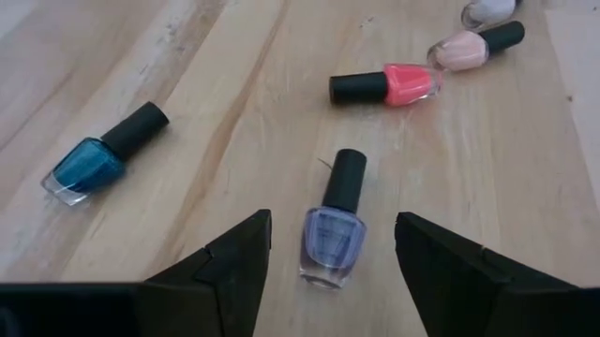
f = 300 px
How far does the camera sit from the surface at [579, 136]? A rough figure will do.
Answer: approximately 17 cm
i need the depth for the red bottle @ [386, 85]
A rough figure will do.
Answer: approximately 17 cm
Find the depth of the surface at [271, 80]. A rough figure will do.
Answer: approximately 19 cm
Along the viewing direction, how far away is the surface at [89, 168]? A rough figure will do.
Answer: approximately 14 cm
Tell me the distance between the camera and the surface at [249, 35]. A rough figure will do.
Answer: approximately 21 cm
